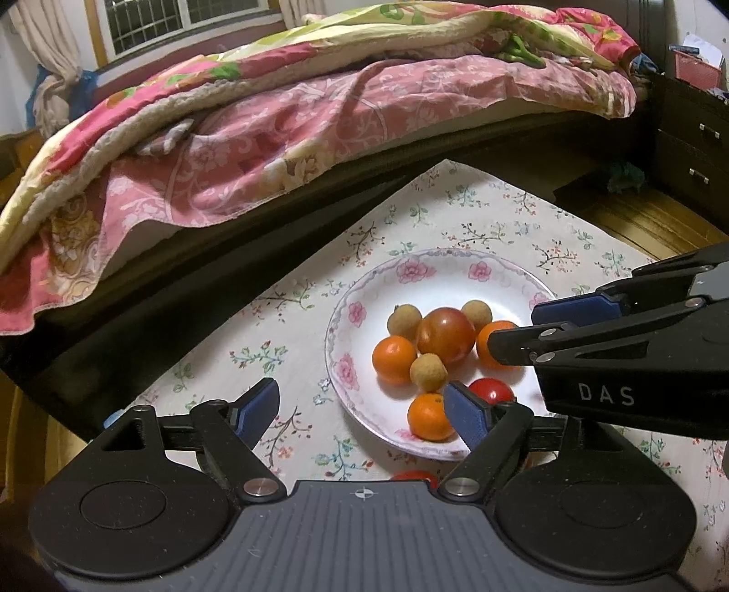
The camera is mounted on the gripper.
From where this photo was taken, how far away is the counter @ 492,214? In m, please. Number only.
0.372
What's the camera's distance to pixel 120,97? In m, please. Number only.
0.264
Guess how far pixel 272,68 is from the lens. In m, please. Number only.
0.284
Give me the depth of pixel 436,420. In m, please. Number only.
0.192
